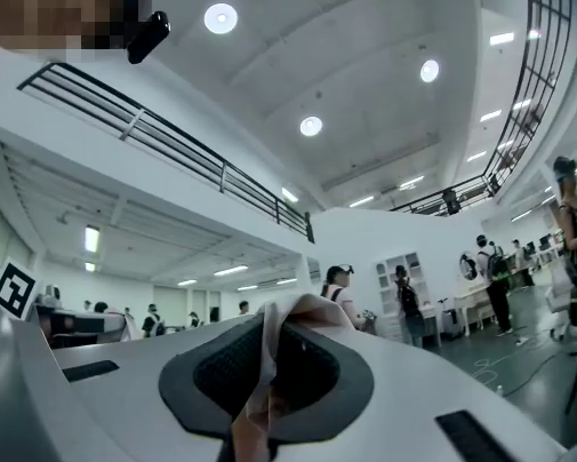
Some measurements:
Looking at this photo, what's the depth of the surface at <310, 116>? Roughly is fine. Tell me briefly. 4.4 m from the camera.
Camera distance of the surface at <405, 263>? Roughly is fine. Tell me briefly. Looks like 3.2 m.
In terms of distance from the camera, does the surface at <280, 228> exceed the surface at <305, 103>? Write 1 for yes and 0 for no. 0
